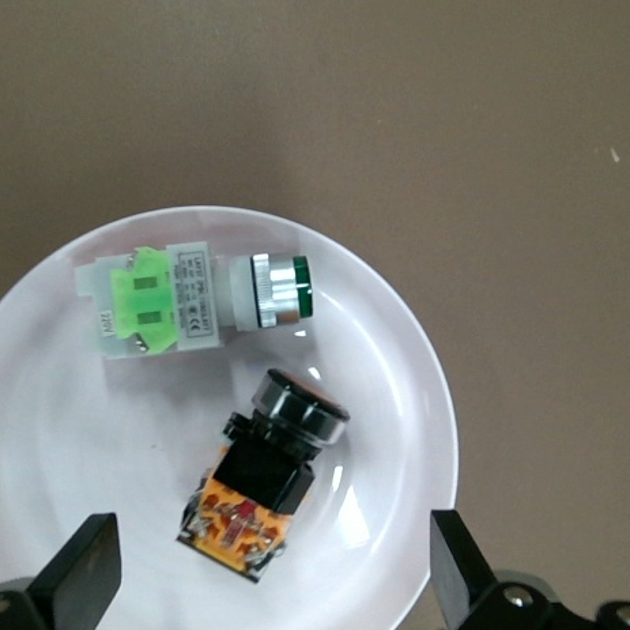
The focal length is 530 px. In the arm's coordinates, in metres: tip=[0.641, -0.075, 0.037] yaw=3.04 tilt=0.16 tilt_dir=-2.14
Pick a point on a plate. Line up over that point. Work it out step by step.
Plate: pixel (59, 434)
Where the gripper would land: (274, 504)
Offset right in the image ≈ -0.082 m
Offset up in the image ≈ 0.022 m
Image right, in the arm's axes = (cos(yaw), sin(yaw)) = (cos(3.04), sin(3.04)) = (-0.995, 0.101)
Image up, in the arm's axes = (-sin(yaw), cos(yaw)) = (-0.101, -0.995)
Move = offset right × image right + offset up × image up = -0.082 × (-0.995, 0.101) + 0.022 × (-0.101, -0.995) = (0.079, -0.030) m
Goal = tip + move = (0.641, -0.075) + (0.079, -0.030) = (0.720, -0.105) m
Distance to move = √(0.079² + (-0.030)²) = 0.085 m
Lined up before moving (within 0.02 m)? 0.085 ≥ 0.02, so no
